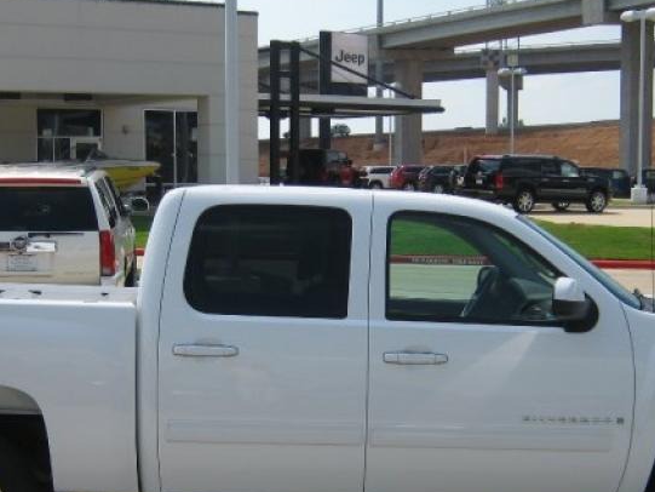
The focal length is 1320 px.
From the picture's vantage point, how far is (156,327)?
5.84 m

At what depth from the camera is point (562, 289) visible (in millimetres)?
5738

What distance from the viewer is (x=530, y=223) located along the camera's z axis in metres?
6.36

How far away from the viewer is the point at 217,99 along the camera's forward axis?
40646mm

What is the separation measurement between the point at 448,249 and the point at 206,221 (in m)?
1.14

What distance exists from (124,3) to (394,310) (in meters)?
34.3

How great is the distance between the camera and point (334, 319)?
5.90m

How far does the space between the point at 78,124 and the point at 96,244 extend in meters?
34.0

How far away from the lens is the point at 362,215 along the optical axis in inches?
239

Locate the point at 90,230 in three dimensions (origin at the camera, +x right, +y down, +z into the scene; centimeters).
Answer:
(-237, -15, 1314)

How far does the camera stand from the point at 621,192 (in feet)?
221

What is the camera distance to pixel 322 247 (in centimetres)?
604

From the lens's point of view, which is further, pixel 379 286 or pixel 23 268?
pixel 23 268

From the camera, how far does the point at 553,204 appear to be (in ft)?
159

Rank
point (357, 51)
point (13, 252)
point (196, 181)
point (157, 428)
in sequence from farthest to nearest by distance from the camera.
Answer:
1. point (357, 51)
2. point (196, 181)
3. point (13, 252)
4. point (157, 428)

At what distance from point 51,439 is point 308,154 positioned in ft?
163

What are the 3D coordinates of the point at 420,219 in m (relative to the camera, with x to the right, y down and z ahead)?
(0.43, -0.12, 6.14)

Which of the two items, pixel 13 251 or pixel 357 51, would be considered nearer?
pixel 13 251

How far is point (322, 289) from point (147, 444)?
105cm

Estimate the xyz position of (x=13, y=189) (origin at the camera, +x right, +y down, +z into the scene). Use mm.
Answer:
(-3119, -559, 13107)

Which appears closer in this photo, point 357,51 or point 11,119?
point 11,119

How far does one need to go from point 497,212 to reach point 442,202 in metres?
0.26

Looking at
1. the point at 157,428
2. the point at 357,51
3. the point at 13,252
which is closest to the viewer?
the point at 157,428
